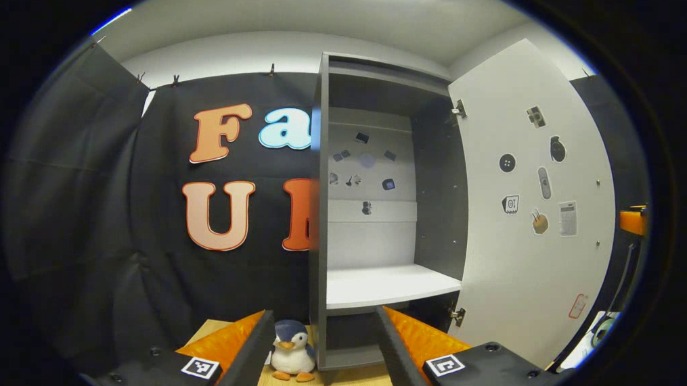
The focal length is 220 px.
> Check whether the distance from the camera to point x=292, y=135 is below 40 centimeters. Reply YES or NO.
NO
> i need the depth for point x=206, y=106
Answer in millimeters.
790 millimeters
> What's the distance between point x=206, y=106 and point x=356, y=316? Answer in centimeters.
117.5 centimeters
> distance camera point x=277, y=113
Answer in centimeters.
86.7 centimeters
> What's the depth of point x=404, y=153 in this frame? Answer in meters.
0.767 meters
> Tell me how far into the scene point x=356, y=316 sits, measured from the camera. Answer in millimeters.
615 millimeters
